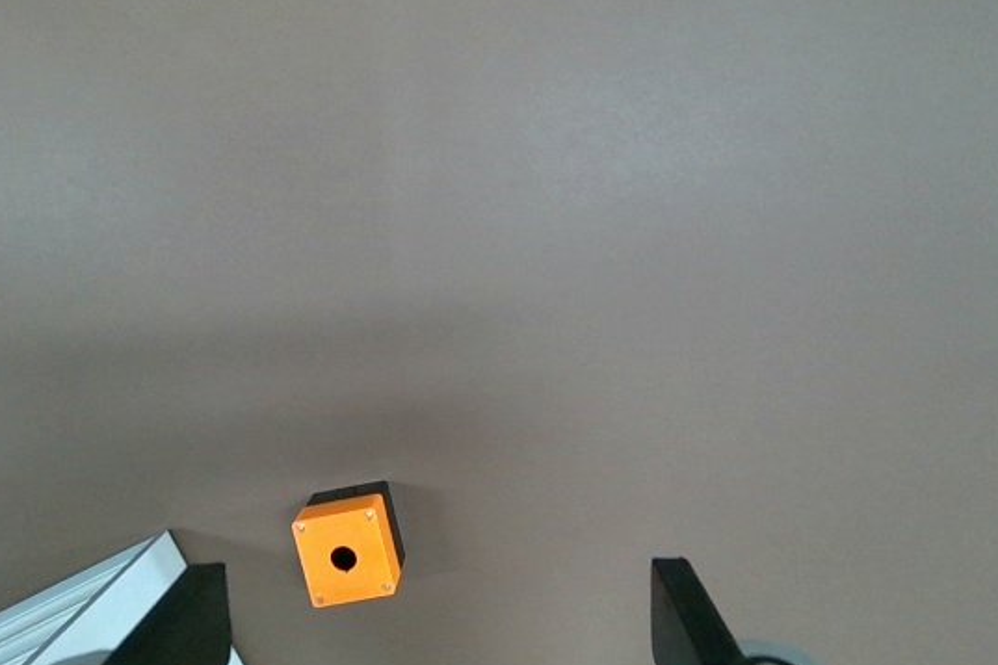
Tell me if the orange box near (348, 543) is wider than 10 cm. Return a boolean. False
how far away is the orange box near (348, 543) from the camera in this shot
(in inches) 23.6
